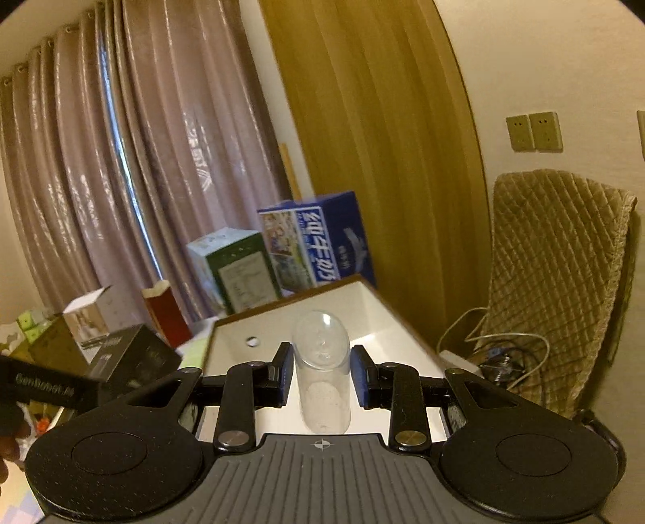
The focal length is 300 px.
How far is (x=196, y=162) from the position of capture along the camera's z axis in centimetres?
131.5

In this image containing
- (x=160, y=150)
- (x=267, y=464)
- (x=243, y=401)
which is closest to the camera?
(x=267, y=464)

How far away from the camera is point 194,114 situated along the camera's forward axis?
123.7cm

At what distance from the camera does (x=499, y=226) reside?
2.209 ft

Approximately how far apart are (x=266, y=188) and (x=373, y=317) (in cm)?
116.7

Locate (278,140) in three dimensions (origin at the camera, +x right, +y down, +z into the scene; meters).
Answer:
(-0.197, -0.634, 1.264)

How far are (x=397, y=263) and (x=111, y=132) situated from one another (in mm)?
1535

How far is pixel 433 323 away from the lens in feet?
2.844

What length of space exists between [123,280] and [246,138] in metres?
1.030

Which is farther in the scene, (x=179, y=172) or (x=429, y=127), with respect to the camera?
(x=179, y=172)

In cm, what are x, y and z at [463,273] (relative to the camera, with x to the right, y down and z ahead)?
(42.6, -1.8, 83.8)

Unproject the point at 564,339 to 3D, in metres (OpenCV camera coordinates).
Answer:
(0.530, 0.132, 0.490)

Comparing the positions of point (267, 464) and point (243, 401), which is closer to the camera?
point (267, 464)

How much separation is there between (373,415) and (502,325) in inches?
23.23

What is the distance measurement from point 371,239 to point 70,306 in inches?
32.33

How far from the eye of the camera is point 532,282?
0.592 m

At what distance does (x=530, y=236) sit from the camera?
573mm

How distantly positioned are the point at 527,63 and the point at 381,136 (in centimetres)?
41.7

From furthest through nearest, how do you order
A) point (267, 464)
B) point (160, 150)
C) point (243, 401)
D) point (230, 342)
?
point (160, 150)
point (230, 342)
point (243, 401)
point (267, 464)

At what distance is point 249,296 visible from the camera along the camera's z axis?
1.927 ft

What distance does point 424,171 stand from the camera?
0.719 meters

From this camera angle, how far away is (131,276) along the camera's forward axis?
4.733 feet

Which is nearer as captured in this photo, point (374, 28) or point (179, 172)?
point (374, 28)
